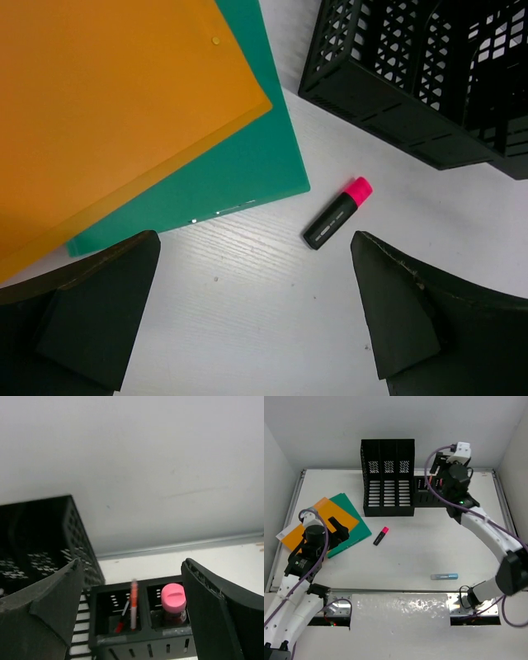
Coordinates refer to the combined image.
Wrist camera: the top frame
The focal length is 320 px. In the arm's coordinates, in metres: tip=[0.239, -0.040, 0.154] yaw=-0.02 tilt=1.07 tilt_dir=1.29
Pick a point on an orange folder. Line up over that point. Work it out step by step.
Orange folder: at (107, 107)
Spot straight below the gripper: (184, 240)
Error right in the image ≈ -0.070 m
Error up in the image ≈ 0.111 m
Image right, in the arm's axes = (cos(yaw), sin(yaw)) = (cos(-0.02), sin(-0.02)) = (1.000, -0.020)
Image up, in the arm's axes = (-sin(yaw), cos(yaw)) = (0.020, 1.000)
Move = error right × image right + error up × image up = -0.070 × (1.000, -0.020) + 0.111 × (0.020, 1.000) = (-0.068, 0.112) m
Target = tip + move = (0.239, -0.040) + (-0.068, 0.112) = (0.171, 0.072) m
Distance to move = √((-0.068)² + 0.112²) = 0.131 m
Already lined up (within 0.02 m)? 0.131 ≥ 0.02, so no
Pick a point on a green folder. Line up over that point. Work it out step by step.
Green folder: at (264, 157)
Spot straight below the gripper: (184, 240)
Error right in the image ≈ 0.078 m
Error up in the image ≈ 0.086 m
Image right, in the arm's axes = (cos(yaw), sin(yaw)) = (cos(-0.02), sin(-0.02)) = (1.000, -0.020)
Image up, in the arm's axes = (-sin(yaw), cos(yaw)) = (0.020, 1.000)
Move = error right × image right + error up × image up = 0.078 × (1.000, -0.020) + 0.086 × (0.020, 1.000) = (0.080, 0.084) m
Target = tip + move = (0.239, -0.040) + (0.080, 0.084) = (0.319, 0.044) m
Distance to move = √(0.080² + 0.084²) = 0.116 m
Already lined up (within 0.02 m)? 0.116 ≥ 0.02, so no
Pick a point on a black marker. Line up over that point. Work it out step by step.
Black marker: at (336, 213)
Spot straight below the gripper: (184, 240)
Error right in the image ≈ 0.163 m
Error up in the image ≈ 0.029 m
Image right, in the arm's axes = (cos(yaw), sin(yaw)) = (cos(-0.02), sin(-0.02)) = (1.000, -0.020)
Image up, in the arm's axes = (-sin(yaw), cos(yaw)) = (0.020, 1.000)
Move = error right × image right + error up × image up = 0.163 × (1.000, -0.020) + 0.029 × (0.020, 1.000) = (0.164, 0.026) m
Target = tip + move = (0.239, -0.040) + (0.164, 0.026) = (0.403, -0.014) m
Distance to move = √(0.164² + 0.026²) = 0.166 m
Already lined up (within 0.02 m)? 0.166 ≥ 0.02, so no
